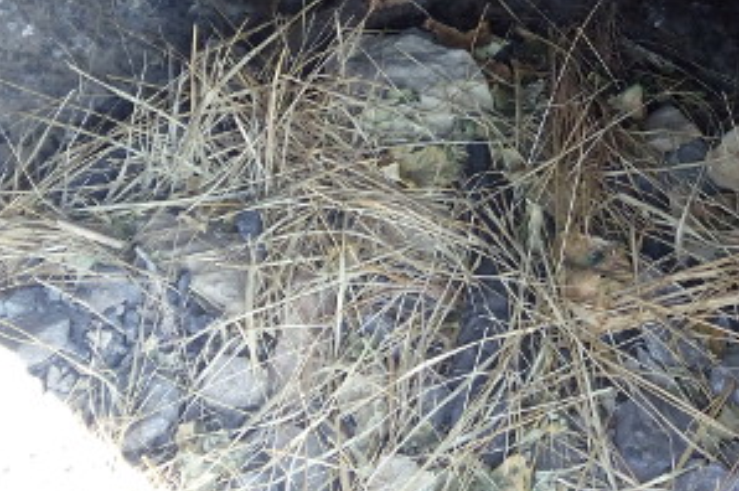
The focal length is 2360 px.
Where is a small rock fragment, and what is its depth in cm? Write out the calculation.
Pixel: (415, 85)
Edges: (343, 68), (492, 105)
Apparent size = sqrt((492 - 343)**2 + (105 - 68)**2) = 154 px
True size ~ 9.5 cm
Distance = focal length * true size / apparent size = 2360 * 9.5 / 154 = 145.6 cm
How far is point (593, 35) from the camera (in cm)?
150.8
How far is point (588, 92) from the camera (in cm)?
146.5
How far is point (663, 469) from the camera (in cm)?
126.3
